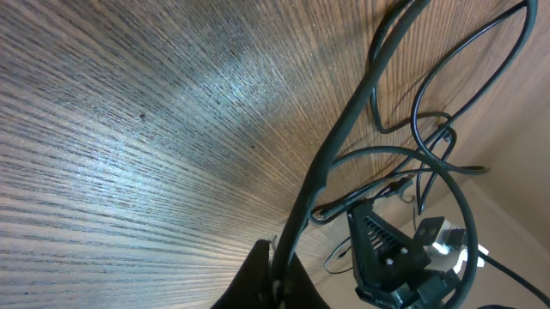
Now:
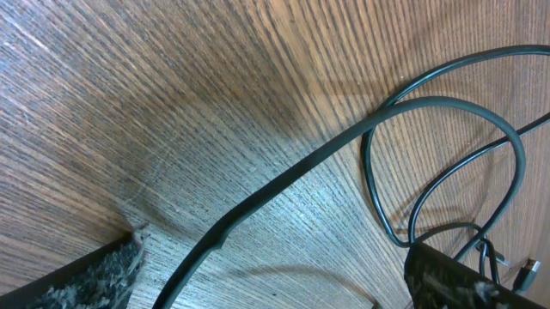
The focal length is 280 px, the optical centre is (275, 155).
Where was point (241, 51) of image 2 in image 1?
out of view
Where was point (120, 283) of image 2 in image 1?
on the gripper
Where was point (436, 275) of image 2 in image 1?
on the gripper
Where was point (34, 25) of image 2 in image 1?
out of view
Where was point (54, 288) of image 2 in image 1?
on the gripper
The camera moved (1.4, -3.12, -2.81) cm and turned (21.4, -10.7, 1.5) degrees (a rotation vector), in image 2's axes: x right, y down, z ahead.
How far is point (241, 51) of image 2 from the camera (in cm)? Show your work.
Match in image 1: out of view, so can't triangulate
Estimated depth ~ 8.1 cm
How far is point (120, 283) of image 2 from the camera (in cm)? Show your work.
Match in image 1: it moves with the camera, so can't triangulate
Estimated depth ~ 8.5 cm
